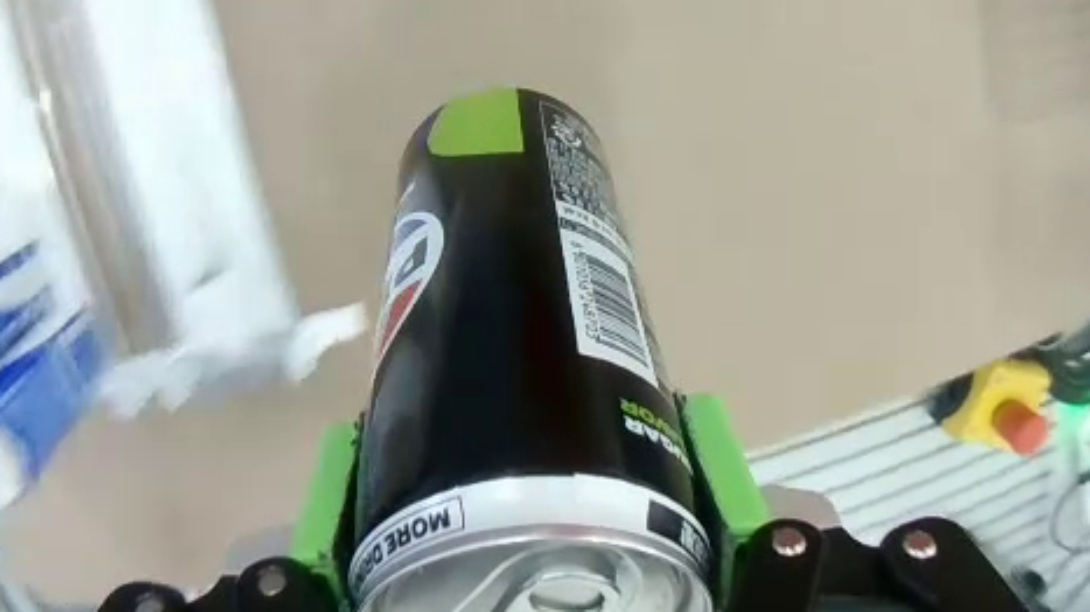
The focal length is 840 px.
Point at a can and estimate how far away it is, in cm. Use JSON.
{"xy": [530, 559], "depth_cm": 10.2}
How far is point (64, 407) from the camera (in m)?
0.375
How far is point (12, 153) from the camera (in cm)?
41.0
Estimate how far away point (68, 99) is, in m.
0.409
